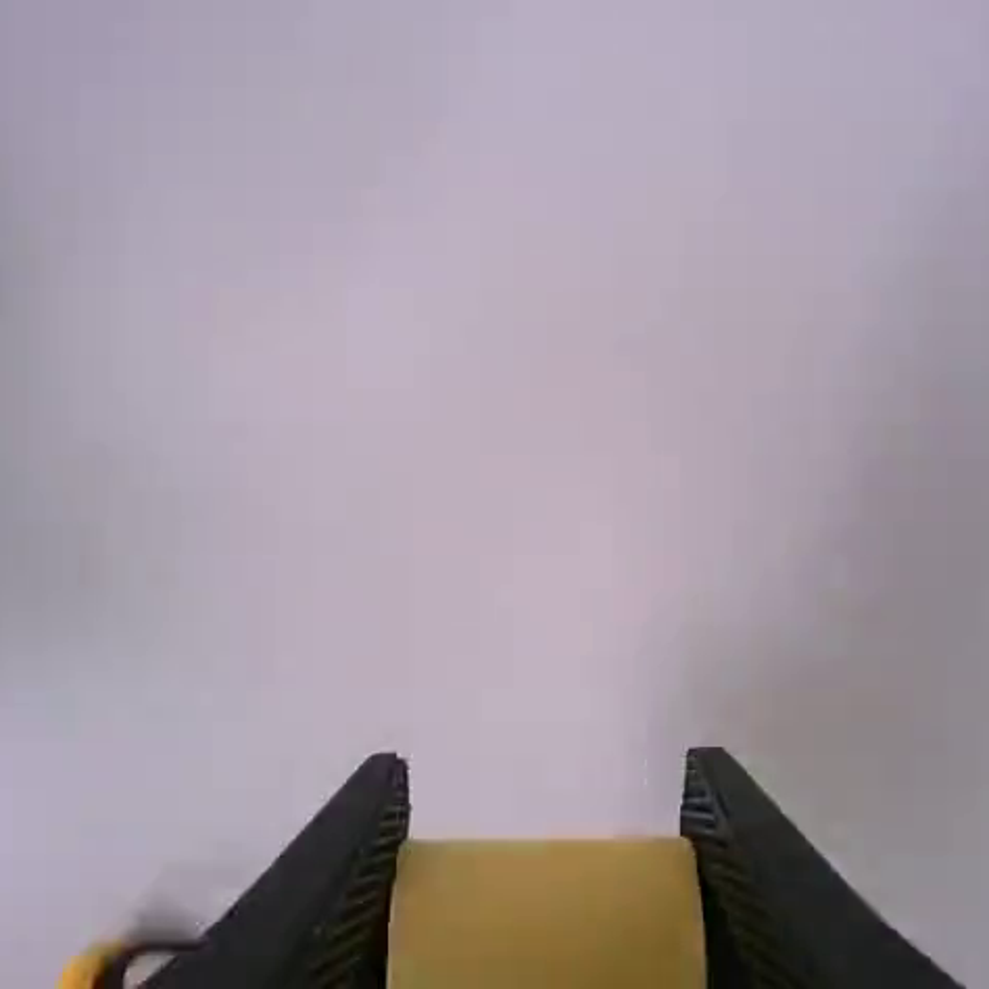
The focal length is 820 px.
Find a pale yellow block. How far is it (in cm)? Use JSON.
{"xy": [562, 914], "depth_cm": 8.0}
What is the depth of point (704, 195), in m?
0.18
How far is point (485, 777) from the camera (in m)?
0.19
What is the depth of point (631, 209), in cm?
18.6
